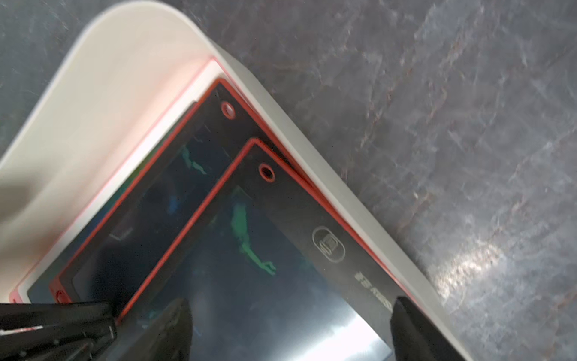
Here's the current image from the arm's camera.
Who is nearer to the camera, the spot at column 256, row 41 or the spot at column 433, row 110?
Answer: spot at column 433, row 110
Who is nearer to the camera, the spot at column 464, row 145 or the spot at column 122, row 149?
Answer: spot at column 464, row 145
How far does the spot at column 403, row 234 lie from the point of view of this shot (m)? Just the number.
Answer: 0.180
